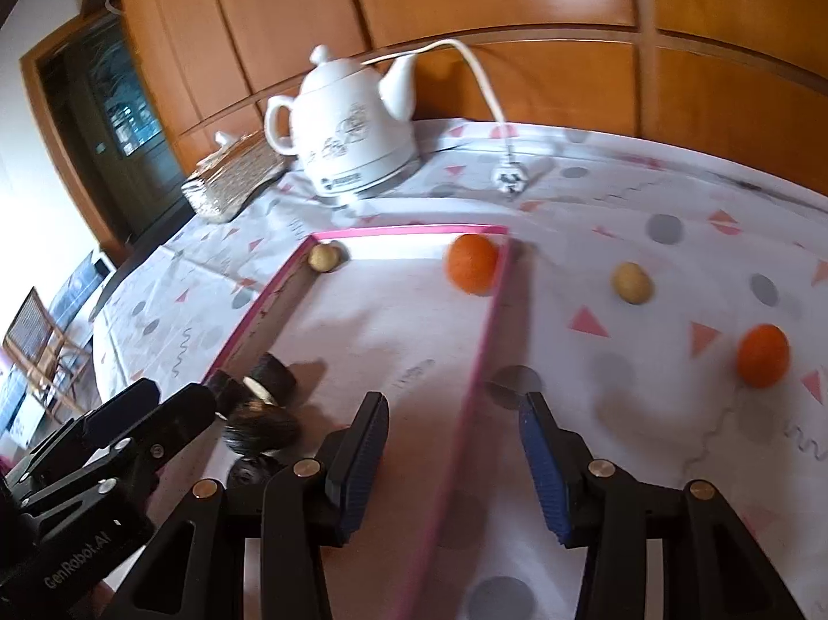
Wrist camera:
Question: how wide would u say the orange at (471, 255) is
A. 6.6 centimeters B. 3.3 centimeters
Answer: B

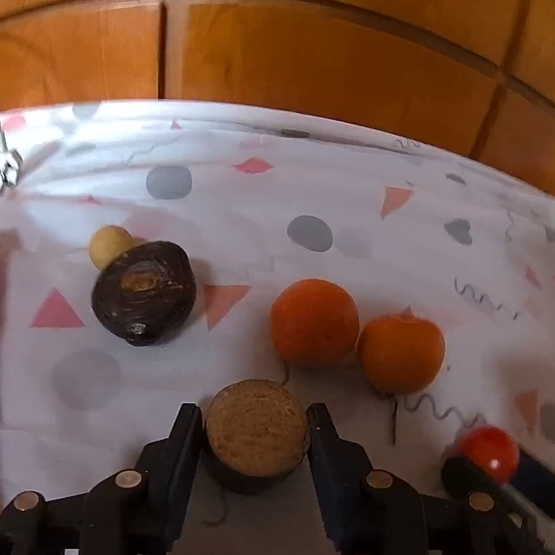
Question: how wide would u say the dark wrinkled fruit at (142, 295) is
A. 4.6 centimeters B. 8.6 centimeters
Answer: A

